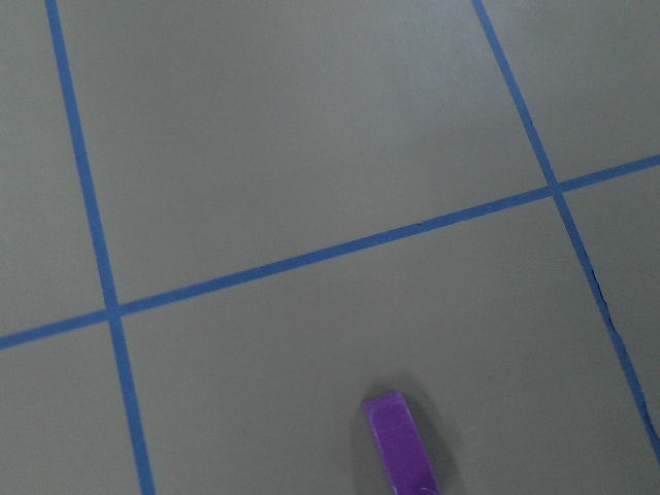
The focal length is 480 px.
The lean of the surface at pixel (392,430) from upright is 75 degrees.
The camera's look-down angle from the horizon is 76 degrees.
